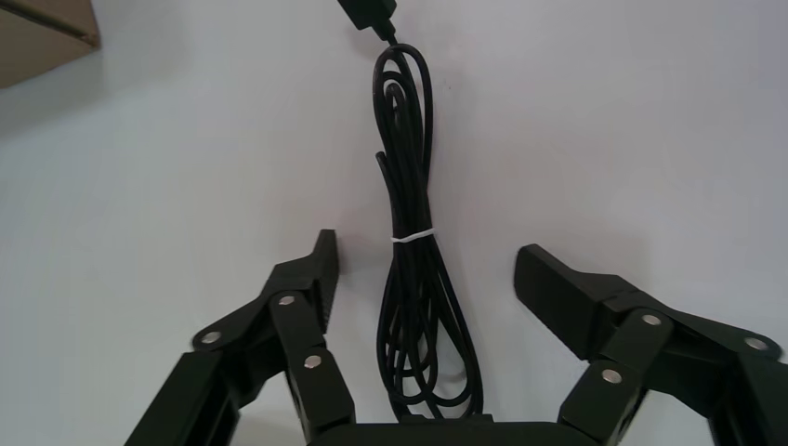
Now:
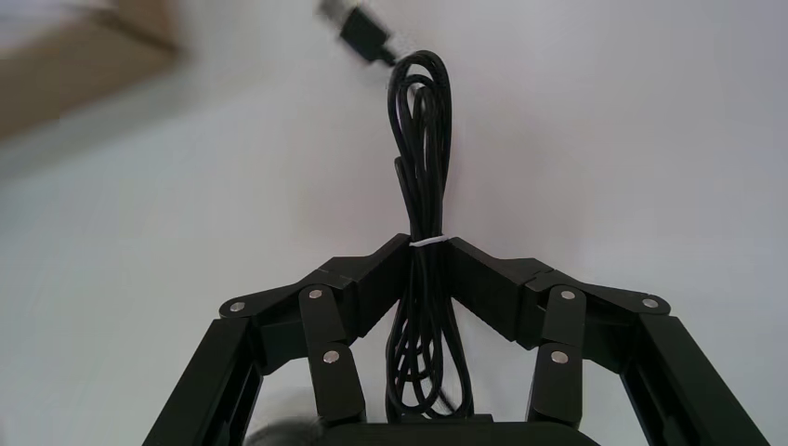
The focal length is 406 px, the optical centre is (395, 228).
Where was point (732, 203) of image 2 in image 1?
[686, 203]
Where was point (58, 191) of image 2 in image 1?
out of view
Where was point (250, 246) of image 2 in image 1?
[135, 254]
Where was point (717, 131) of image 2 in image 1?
[671, 118]
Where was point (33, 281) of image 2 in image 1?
out of view
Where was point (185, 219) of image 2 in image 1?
[56, 221]
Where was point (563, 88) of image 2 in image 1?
[495, 64]
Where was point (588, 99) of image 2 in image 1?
[524, 78]
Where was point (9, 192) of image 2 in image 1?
out of view
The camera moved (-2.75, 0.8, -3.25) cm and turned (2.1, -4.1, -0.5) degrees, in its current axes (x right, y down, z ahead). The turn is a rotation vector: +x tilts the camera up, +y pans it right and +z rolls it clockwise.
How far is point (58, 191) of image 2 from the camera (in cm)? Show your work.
Match in image 1: out of view, so can't triangulate
Depth ≈ 27.9 cm
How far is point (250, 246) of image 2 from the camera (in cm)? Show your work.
Match in image 1: (135, 254)
Lens distortion: small
Without the rotation = (135, 254) rotated by (-2.1, 4.1, 0.5) degrees = (173, 266)
Disparity in x = 173 - 250 = -77 px
Pixels from centre = 173 - 395 = -222 px
Depth = (focal length × move right - pixels from centre × move ahead) / disparity = (406 × (-2.75) - (-222) × (-3.25)) / (-77) = (-1116.5 - 721.5) / (-77) = -1838 / (-77) = 23.9 cm
